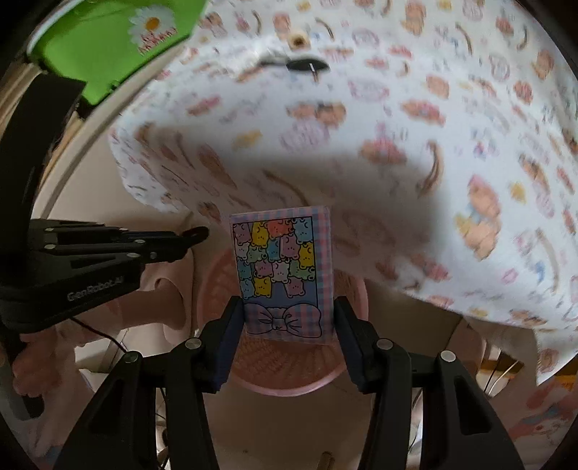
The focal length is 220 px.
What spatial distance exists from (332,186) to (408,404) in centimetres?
9.4

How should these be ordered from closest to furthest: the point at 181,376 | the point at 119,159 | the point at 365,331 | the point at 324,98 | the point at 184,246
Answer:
the point at 181,376
the point at 365,331
the point at 324,98
the point at 184,246
the point at 119,159

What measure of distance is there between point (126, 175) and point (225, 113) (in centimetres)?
25.7

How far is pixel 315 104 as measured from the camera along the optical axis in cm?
12.2

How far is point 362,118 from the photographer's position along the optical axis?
10.9 centimetres

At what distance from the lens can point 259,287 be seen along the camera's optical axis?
4.42 inches

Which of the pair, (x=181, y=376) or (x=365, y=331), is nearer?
(x=181, y=376)

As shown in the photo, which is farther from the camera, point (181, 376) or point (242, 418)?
point (242, 418)

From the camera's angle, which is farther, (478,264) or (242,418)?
(242,418)

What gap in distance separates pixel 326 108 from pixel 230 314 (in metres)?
0.129

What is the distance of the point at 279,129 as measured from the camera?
0.380 feet

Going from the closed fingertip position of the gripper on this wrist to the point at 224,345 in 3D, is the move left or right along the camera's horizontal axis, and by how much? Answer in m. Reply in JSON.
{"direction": "left", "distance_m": 0.028}

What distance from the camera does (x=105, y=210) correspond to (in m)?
0.349

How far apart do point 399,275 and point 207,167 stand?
0.161 m

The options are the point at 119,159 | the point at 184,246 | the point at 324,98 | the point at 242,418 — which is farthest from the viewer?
the point at 242,418

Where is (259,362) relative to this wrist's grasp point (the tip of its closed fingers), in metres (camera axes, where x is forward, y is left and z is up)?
(0.202, 0.051, -0.161)

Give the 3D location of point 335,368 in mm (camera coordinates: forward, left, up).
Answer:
(244, -58, -157)

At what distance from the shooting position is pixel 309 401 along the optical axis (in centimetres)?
39.9

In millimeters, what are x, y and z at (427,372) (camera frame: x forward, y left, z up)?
(62, -53, -49)

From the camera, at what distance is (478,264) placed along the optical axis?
0.247 ft

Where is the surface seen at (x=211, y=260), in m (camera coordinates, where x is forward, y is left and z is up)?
(0.567, 0.208, -0.043)

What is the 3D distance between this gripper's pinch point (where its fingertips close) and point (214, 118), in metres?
0.138

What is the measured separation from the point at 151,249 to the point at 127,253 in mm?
30

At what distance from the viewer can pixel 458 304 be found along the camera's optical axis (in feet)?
0.390

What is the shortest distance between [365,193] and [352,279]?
21.5 centimetres

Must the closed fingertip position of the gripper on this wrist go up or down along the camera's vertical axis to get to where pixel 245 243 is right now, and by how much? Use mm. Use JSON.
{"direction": "up", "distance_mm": 37}

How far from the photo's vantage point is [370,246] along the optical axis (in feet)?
0.414
